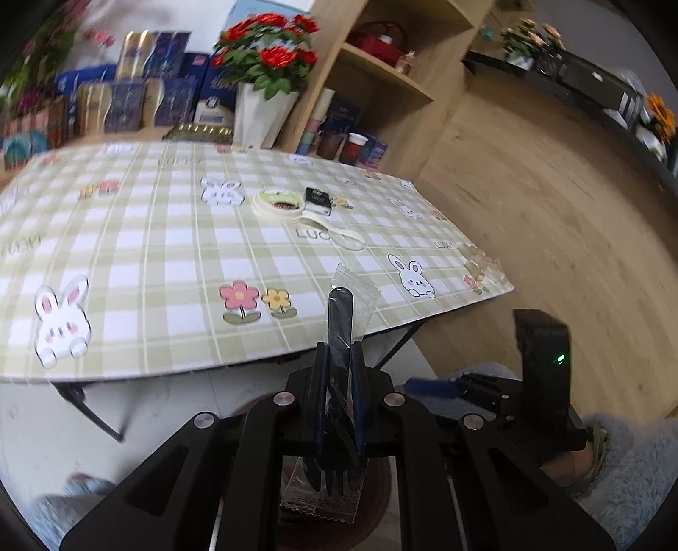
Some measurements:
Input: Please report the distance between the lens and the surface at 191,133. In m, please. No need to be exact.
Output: 0.59 m
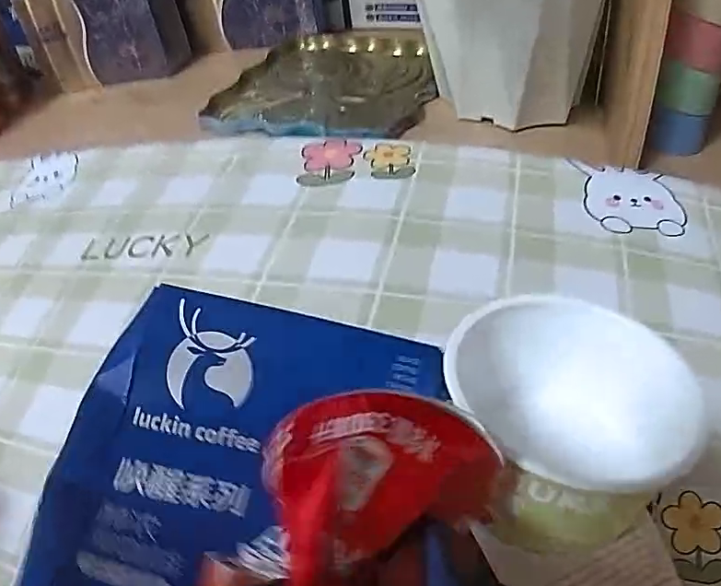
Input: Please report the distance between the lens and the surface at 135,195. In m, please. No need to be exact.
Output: 0.39 m
